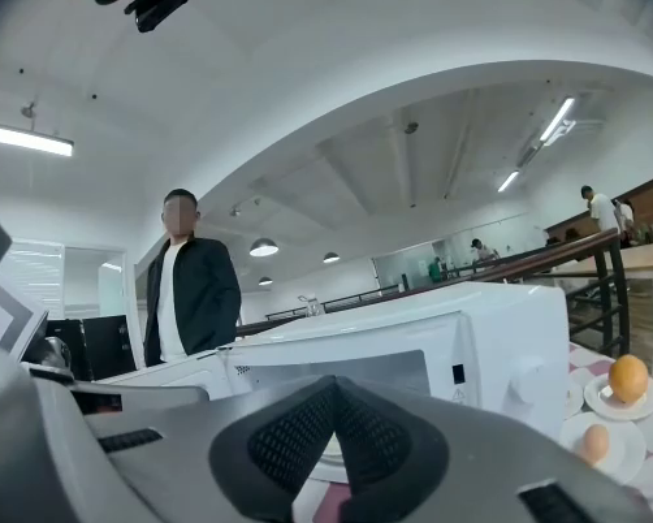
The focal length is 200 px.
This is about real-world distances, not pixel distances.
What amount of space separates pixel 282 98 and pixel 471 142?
3.204m

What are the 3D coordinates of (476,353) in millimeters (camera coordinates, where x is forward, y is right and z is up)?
(125, 122, -74)

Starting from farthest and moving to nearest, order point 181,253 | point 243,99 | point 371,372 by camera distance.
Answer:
point 243,99
point 181,253
point 371,372

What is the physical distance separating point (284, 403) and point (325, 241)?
15.866ft

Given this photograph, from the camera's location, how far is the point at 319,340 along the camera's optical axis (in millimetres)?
213

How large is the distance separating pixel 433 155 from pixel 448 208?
1463mm

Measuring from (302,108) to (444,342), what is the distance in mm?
1553

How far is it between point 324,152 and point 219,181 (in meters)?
1.850

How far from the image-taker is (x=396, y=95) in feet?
3.232

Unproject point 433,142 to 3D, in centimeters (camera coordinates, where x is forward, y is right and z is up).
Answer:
(267.9, 171.2, 196.1)

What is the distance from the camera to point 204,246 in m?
0.843

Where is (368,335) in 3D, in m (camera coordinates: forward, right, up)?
(0.192, 0.044, -0.076)

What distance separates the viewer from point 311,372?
45.6cm

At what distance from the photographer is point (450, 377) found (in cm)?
15.5

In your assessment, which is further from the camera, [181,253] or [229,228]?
[229,228]

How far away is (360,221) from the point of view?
15.263 feet

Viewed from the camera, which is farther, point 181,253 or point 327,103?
point 327,103

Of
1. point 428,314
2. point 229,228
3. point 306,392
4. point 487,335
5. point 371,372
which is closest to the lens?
point 306,392

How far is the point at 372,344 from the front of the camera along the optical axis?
19.0 cm

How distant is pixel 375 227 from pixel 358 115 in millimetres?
3521

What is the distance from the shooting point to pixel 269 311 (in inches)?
177.12

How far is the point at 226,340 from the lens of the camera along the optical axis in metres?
0.739
